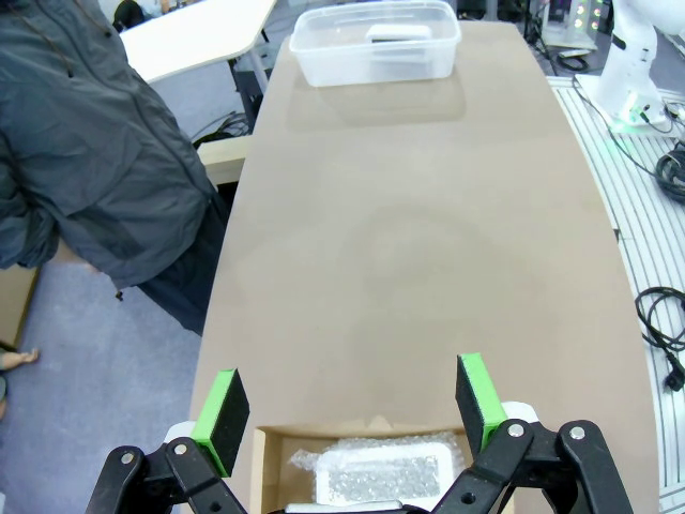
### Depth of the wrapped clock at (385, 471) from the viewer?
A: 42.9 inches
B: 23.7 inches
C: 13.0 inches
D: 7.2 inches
C: 13.0 inches

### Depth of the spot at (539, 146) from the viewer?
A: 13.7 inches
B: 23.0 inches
B: 23.0 inches

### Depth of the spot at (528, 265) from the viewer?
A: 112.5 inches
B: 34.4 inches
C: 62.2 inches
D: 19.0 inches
D: 19.0 inches

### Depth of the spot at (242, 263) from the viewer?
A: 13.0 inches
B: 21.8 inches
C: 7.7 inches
B: 21.8 inches

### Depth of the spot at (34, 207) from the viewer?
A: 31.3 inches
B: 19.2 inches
B: 19.2 inches

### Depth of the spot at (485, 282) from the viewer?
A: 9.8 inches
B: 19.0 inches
B: 19.0 inches

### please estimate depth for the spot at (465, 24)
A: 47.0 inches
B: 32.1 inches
B: 32.1 inches

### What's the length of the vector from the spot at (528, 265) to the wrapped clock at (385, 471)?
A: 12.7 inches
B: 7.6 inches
A: 12.7 inches

